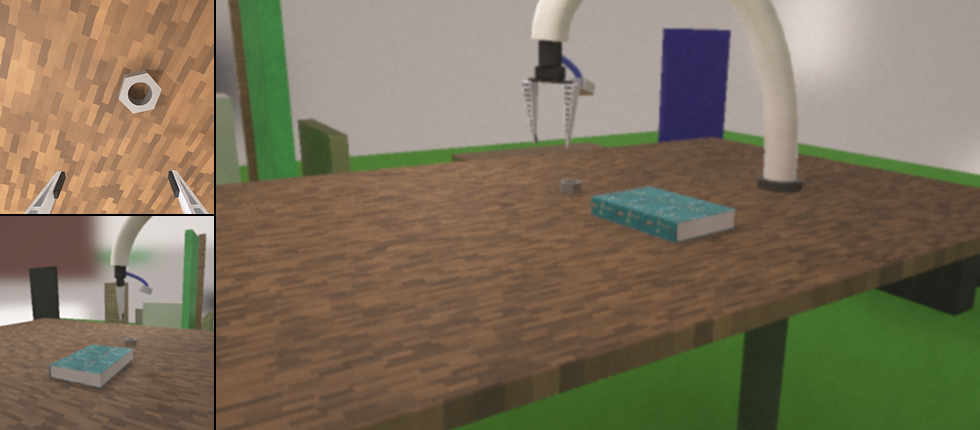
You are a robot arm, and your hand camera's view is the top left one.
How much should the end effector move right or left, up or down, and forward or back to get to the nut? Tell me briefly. I'd say 2.8cm to the right, 2.2cm up and 8.1cm forward.
